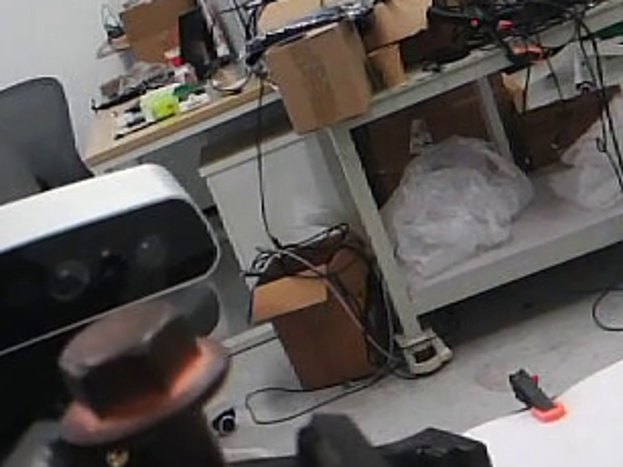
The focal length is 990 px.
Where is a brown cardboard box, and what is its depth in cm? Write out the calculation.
Location: (317, 70)
Opposite edges: (307, 36), (339, 121)
Apparent span = √((339 - 307)² + (121 - 36)²) = 91 px
True span ≈ 19.6 cm
Distance from the camera = focal length × true span / apparent span = 990 × 19.6 / 91 = 213.2 cm
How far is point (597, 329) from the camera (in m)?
2.137
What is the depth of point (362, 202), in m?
2.322
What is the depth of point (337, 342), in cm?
247.7
